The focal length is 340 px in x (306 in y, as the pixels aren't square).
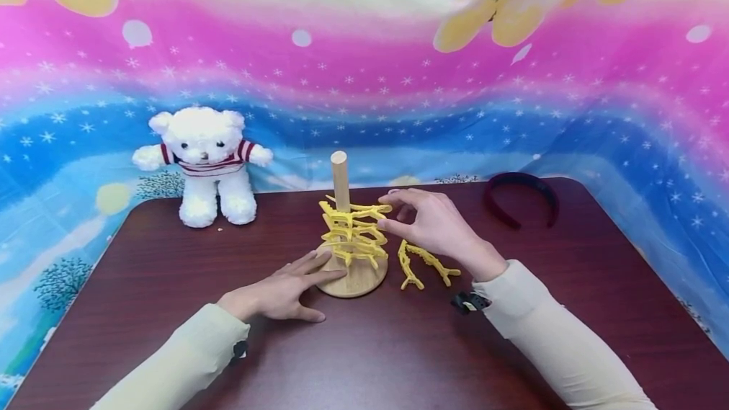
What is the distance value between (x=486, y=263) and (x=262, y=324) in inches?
14.40

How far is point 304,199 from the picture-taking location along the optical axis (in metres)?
0.758

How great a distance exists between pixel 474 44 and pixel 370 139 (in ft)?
0.918

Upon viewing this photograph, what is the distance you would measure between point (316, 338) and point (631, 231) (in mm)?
632

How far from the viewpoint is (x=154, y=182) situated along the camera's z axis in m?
0.716

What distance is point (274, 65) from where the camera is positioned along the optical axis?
1.705 ft

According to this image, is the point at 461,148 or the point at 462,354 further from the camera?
the point at 461,148

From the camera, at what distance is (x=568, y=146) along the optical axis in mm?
710

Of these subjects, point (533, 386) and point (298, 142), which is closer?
point (533, 386)

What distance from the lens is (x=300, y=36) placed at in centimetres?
46.7

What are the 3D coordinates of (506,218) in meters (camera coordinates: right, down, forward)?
(0.292, 0.031, 0.693)

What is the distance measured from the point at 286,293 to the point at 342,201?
0.171 meters

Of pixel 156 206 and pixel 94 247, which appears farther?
pixel 156 206

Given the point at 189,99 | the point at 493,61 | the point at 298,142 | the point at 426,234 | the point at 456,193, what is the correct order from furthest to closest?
the point at 456,193, the point at 298,142, the point at 189,99, the point at 493,61, the point at 426,234

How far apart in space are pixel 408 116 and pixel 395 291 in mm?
354

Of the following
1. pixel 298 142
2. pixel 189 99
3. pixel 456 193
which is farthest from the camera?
pixel 456 193

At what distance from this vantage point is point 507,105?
65.4cm

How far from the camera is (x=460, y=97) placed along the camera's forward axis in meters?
0.604

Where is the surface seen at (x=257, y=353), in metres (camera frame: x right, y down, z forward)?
(-0.157, 0.243, 0.515)

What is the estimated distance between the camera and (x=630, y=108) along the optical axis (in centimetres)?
61.8

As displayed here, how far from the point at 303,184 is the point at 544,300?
53.0 centimetres

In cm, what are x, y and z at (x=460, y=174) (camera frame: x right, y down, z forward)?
(22.0, -7.7, 76.5)

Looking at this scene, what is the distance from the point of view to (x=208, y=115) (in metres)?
0.560
